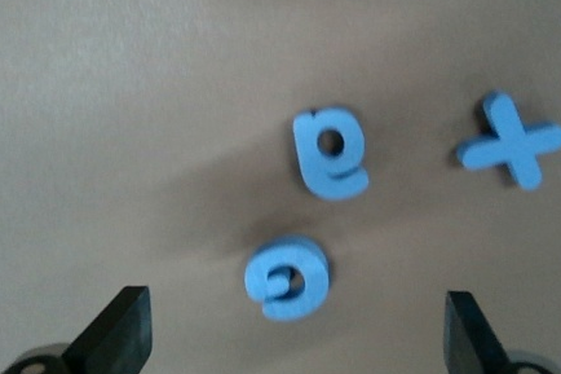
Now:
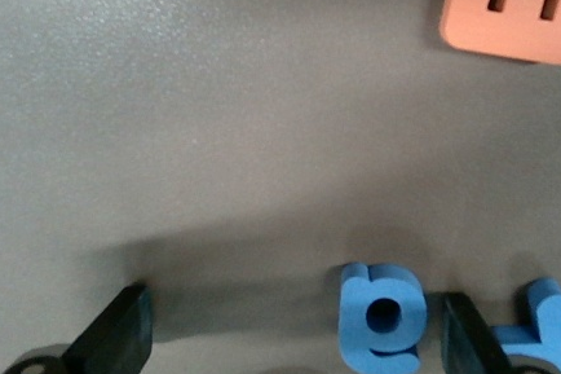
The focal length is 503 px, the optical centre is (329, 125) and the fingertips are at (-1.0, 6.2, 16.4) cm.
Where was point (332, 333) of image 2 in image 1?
[297, 173]
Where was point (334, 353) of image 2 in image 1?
[302, 190]
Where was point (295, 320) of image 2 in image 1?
[266, 171]
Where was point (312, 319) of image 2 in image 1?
[279, 166]
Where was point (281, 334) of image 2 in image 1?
[258, 186]
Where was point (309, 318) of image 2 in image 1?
[277, 166]
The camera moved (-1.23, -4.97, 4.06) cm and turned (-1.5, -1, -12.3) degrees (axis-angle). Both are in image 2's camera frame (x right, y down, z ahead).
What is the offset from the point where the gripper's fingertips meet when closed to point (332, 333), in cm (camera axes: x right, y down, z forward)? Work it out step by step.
Match in image 1: (297, 173)
Lens distortion: small
Corrected for the turn = (297, 173) rotated by (1.5, 1, 12.3) degrees = (298, 153)
Parallax in y = 153 - 333 = -180 px
Pixels from centre = 153 - 125 = 28 px
Depth = (focal length × move down - pixels from centre × move ahead) / parallax = (503 × (-4.97) - 28 × 4.06) / (-180) = (-2499.91 - 113.68) / (-180) = -2613.59 / (-180) = 14.5 cm
Right of the camera = (x - centre x) × depth / focal length = (332 - 329) × 14.5 / 503 = 0.1 cm
Down from the camera = (y - centre y) × depth / focal length = (333 - 125) × 14.5 / 503 = 6.0 cm
From the fingertips = (right, down, depth) - fingertips = (0.1, 6.0, 14.5) - (-1.0, 6.2, 16.4) = (1.1, -0.2, -1.9) cm
Between the fingers? yes
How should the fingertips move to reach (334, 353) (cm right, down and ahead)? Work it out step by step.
Match in image 1: (302, 190)
Lens distortion: small
Corrected for the turn = (302, 190) rotated by (1.5, 1, 12.3) degrees = (299, 170)
Parallax in y = 170 - 353 = -183 px
Pixels from centre = 170 - 125 = 45 px
Depth = (focal length × move down - pixels from centre × move ahead) / parallax = (503 × (-4.97) - 45 × 4.06) / (-183) = (-2499.91 - 182.7) / (-183) = -2682.61 / (-183) = 14.7 cm
Right of the camera = (x - centre x) × depth / focal length = (334 - 329) × 14.7 / 503 = 0.1 cm
Down from the camera = (y - centre y) × depth / focal length = (353 - 125) × 14.7 / 503 = 6.7 cm
From the fingertips = (right, down, depth) - fingertips = (0.1, 6.7, 14.7) - (-1.0, 6.2, 16.4) = (1.1, 0.5, -1.7) cm
Between the fingers? yes
